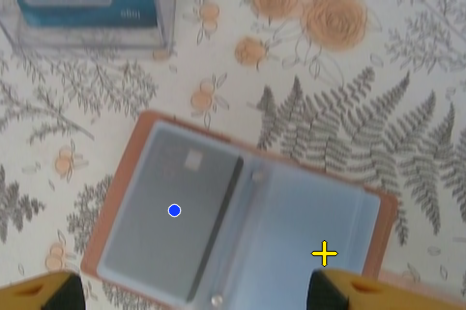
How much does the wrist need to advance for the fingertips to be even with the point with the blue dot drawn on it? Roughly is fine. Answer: 11 cm
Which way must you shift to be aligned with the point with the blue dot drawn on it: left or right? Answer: Left
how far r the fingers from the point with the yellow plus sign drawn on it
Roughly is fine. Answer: 14 cm
